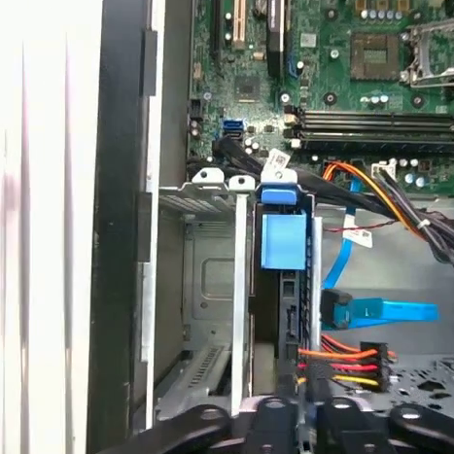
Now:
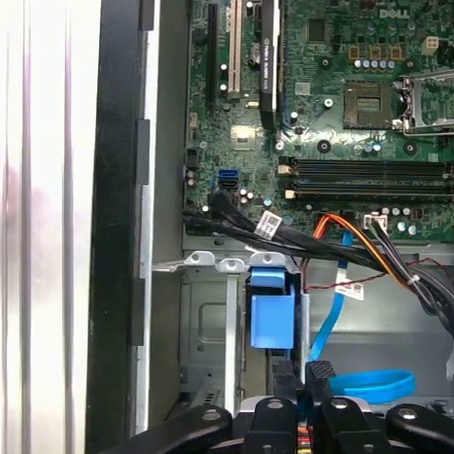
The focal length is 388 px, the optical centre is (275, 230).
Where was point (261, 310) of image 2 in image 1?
[271, 230]
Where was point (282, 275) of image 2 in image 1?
[294, 193]
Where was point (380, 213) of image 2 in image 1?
[388, 163]
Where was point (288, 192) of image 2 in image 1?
[294, 142]
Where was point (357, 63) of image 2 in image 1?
[363, 14]
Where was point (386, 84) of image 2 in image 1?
[393, 35]
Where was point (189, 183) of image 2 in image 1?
[192, 133]
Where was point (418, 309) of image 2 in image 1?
[425, 264]
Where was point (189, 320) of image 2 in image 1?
[192, 276]
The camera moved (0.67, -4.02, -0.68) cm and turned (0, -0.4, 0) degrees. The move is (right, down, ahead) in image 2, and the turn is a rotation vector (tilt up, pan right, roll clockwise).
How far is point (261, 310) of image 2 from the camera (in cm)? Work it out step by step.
Match in image 1: (271, 230)
Lens distortion: small
With the camera's turn undone = (271, 230) rotated by (0, 0.4, 0) degrees = (274, 230)
Parallax in y = 230 - 310 = -80 px
Pixels from centre = 230 - 230 = 0 px
Depth = (focal length × move down - pixels from centre × move ahead) / parallax = (388 × (-4.02) - 0 × (-0.68)) / (-80) = (-1559.76 - 0) / (-80) = -1559.76 / (-80) = 19.5 cm
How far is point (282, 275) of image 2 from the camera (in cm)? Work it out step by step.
Match in image 1: (294, 193)
Lens distortion: small
With the camera's turn undone = (294, 193) rotated by (0, 0.4, 0) degrees = (297, 193)
Parallax in y = 193 - 275 = -82 px
Pixels from centre = 193 - 230 = -37 px
Depth = (focal length × move down - pixels from centre × move ahead) / parallax = (388 × (-4.02) - (-37) × (-0.68)) / (-82) = (-1559.76 - 25.16) / (-82) = -1584.92 / (-82) = 19.3 cm
